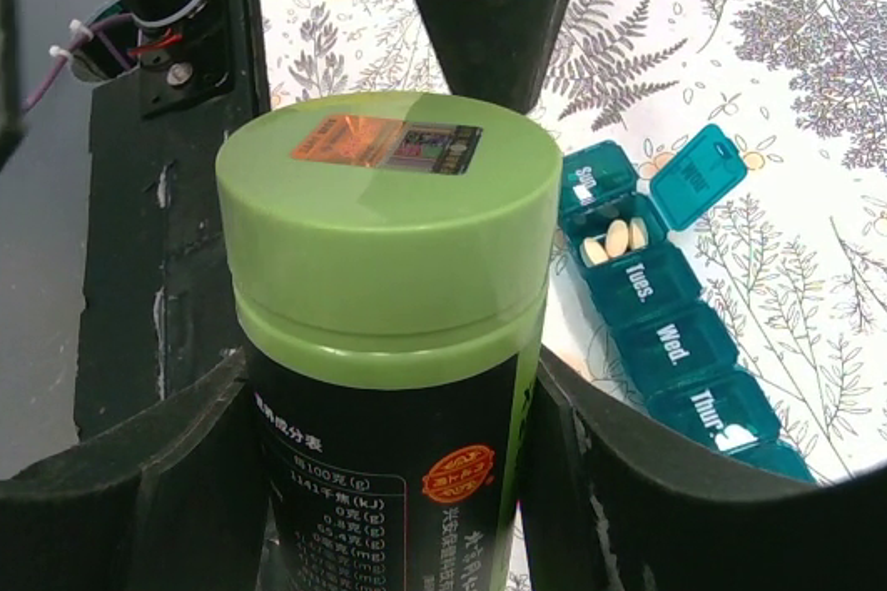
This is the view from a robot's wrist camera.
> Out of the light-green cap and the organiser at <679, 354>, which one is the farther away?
organiser
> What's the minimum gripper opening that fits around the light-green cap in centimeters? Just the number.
4.4
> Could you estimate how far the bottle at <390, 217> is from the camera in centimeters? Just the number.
7.7
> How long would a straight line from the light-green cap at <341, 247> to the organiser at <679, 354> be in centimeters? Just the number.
20.4
